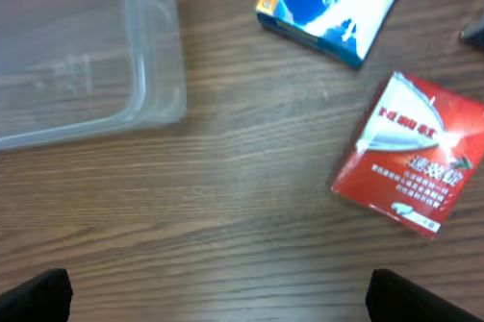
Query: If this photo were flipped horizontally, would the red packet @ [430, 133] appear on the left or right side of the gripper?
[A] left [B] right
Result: A
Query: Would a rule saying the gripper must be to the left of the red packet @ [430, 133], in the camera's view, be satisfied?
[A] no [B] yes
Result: B
